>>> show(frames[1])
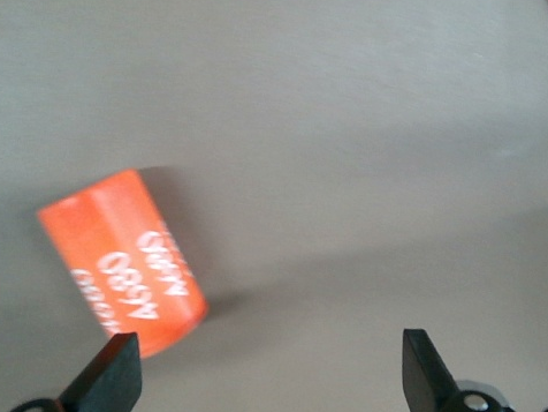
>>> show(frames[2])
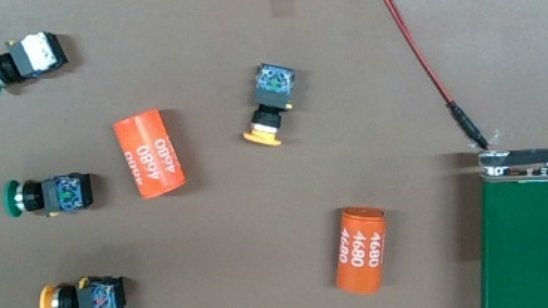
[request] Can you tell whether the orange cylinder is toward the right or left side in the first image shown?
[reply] Left
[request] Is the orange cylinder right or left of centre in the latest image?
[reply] Right
